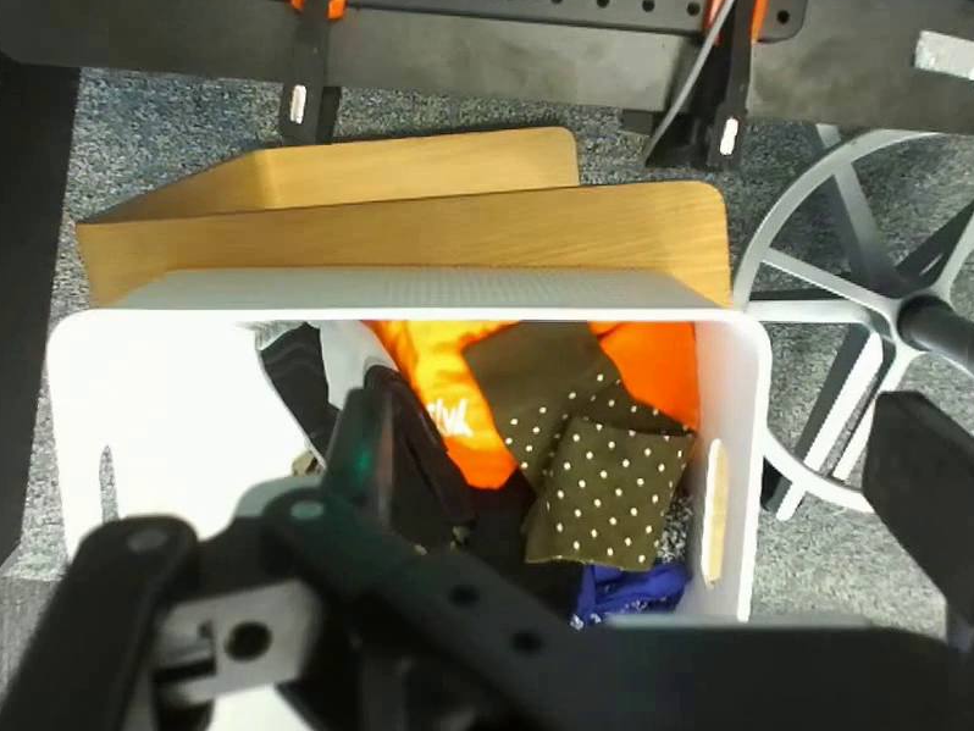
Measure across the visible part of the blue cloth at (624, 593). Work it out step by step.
Actual span ≈ 7.5 cm
Endpoints: (576, 597), (685, 589)
Span in pixels = sqrt((685 - 576)^2 + (597 - 589)^2) = 109 px
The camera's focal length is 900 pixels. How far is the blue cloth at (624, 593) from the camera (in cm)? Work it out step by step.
Distance = focal length * actual span / span in pixels = 900 * 7.5 / 109 = 61.9 cm
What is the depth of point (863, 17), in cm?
52.3
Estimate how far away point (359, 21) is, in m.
0.51
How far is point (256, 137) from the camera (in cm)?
128.2
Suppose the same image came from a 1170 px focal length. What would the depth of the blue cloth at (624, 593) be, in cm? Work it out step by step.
Distance = focal length * actual span / span in pixels = 1170 * 7.5 / 109 = 80.5 cm
